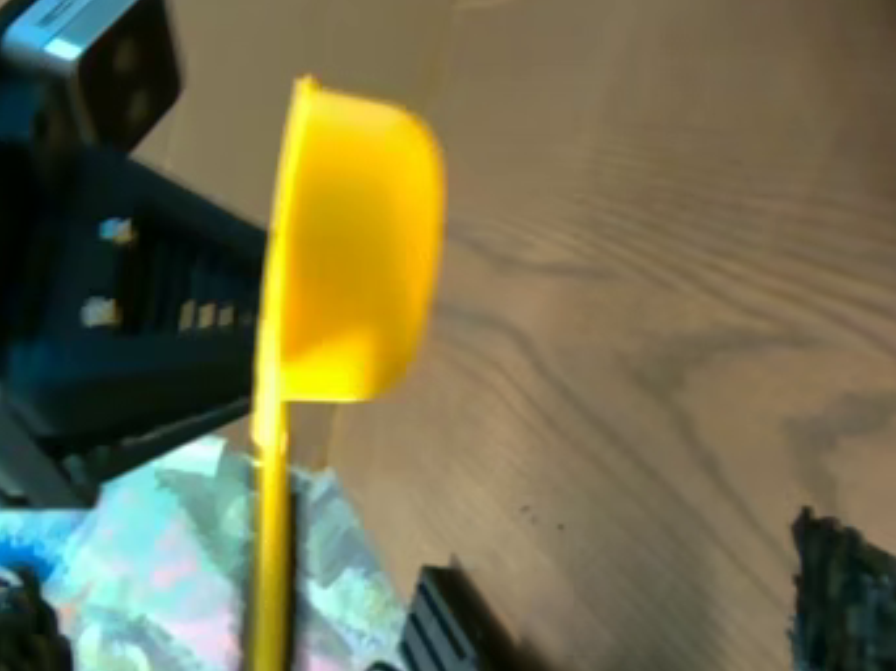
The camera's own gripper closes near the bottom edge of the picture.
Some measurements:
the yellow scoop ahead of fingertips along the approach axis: 82 millimeters.
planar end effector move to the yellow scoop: Left by 7 millimeters / up by 30 millimeters.
